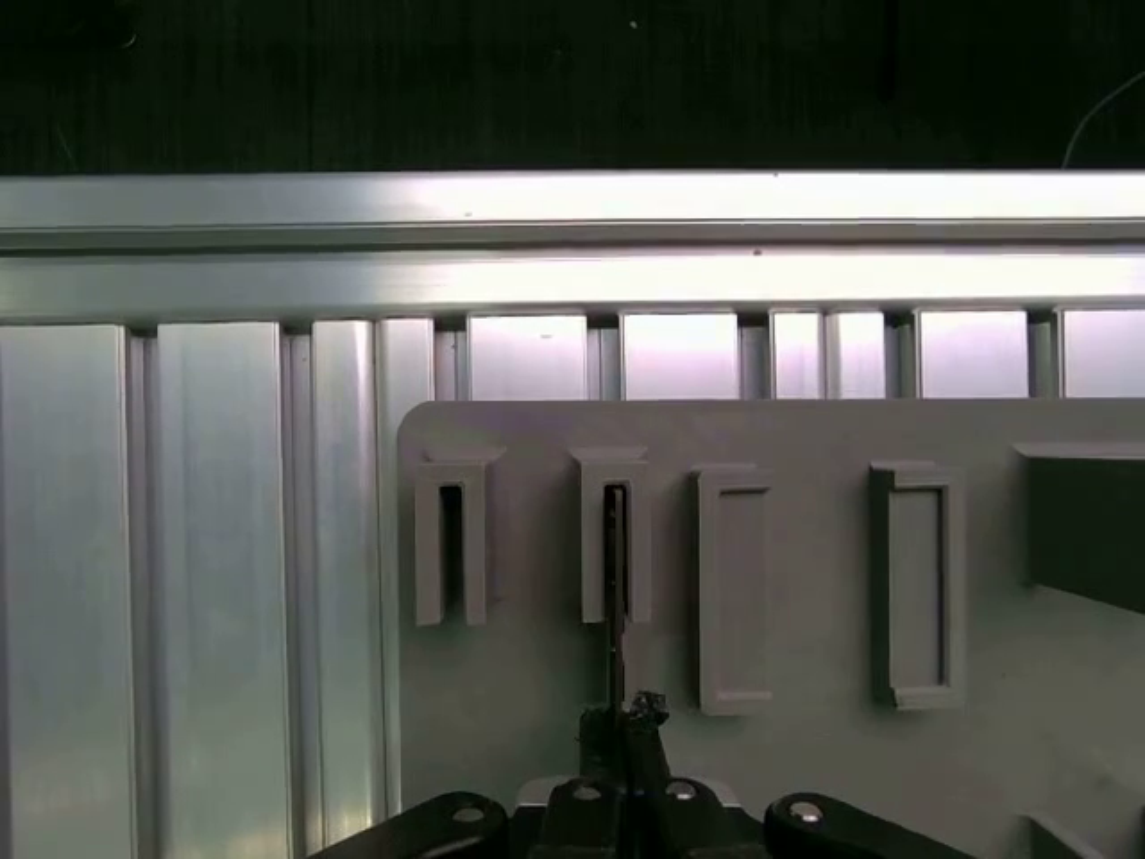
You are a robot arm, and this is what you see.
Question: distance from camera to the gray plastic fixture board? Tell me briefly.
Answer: Around 17.2 centimeters.

